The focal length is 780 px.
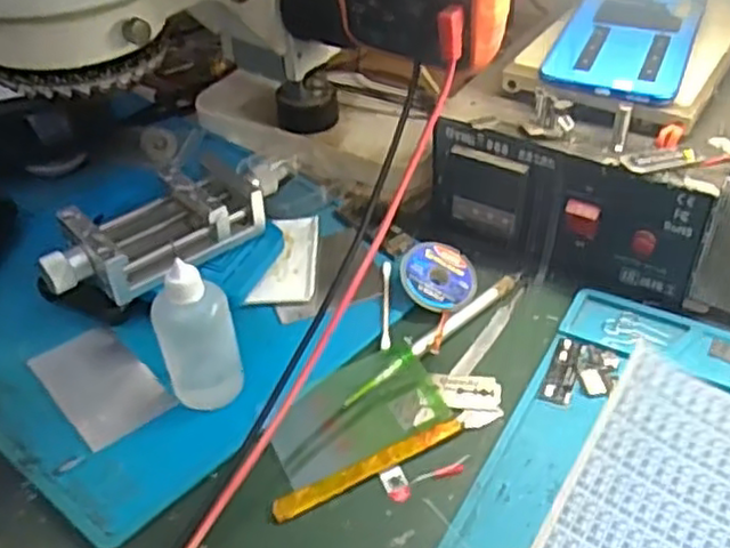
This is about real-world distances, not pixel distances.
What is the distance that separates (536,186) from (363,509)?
0.656 ft

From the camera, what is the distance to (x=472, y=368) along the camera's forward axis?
416 millimetres

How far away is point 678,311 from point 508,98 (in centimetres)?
15.8

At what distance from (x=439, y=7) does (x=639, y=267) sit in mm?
182

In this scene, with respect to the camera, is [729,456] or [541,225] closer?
[729,456]

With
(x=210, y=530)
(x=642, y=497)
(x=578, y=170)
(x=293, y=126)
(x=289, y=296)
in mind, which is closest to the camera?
(x=642, y=497)

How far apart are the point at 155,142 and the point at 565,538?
1.427 feet

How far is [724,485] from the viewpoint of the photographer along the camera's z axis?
23.9cm

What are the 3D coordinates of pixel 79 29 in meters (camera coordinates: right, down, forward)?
(-0.127, -0.109, 0.363)

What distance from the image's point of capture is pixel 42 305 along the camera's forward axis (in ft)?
1.57

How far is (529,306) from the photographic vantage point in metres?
0.45

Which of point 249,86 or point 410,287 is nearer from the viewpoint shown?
point 410,287

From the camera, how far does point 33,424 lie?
40.4cm

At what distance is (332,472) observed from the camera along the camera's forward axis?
1.222 ft

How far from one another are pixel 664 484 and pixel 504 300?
0.706ft

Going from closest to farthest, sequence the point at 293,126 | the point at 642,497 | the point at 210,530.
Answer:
the point at 642,497 → the point at 210,530 → the point at 293,126

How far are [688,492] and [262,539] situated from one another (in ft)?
0.62

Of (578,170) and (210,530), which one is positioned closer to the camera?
(210,530)

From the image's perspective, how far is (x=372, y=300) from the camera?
0.45m

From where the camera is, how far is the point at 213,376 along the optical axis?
1.315ft

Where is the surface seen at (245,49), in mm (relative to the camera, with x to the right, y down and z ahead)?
(-78, -147, 524)

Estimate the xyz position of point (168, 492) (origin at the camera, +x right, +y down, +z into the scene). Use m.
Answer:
(-0.090, 0.101, 0.371)

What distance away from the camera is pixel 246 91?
2.038ft
